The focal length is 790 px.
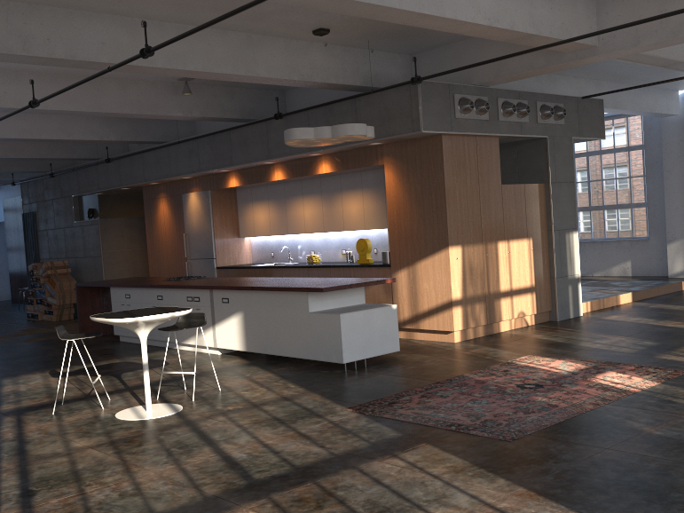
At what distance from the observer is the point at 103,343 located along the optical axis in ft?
41.5

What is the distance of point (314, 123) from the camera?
36.7ft

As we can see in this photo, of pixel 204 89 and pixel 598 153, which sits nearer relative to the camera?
pixel 204 89

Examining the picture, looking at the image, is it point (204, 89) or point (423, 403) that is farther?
point (204, 89)

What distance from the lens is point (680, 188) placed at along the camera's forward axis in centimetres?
1688

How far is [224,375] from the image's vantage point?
9017 mm

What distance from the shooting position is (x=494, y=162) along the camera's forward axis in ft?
35.4

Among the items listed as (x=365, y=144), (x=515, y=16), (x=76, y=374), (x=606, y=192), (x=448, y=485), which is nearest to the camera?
(x=448, y=485)

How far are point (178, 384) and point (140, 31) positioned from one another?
3.83 m

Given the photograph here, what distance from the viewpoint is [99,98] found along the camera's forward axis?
1113 centimetres

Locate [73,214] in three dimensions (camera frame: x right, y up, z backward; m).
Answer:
(-6.03, 0.95, -17.63)

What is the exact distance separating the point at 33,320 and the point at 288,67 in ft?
35.1

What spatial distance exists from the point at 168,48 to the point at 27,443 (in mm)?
4399

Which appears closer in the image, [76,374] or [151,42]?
[151,42]

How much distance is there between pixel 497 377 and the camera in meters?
7.79

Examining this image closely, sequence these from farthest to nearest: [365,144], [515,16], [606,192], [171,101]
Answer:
[606,192] → [171,101] → [365,144] → [515,16]

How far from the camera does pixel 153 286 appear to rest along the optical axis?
37.7ft

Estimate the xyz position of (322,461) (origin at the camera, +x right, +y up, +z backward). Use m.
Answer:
(-0.13, -1.42, -5.46)

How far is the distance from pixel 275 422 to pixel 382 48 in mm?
5885

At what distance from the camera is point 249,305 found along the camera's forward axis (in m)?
9.91

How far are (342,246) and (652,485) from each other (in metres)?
8.65

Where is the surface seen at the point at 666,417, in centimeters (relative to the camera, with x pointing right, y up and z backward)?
(247, -122, -596)

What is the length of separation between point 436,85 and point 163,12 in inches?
138
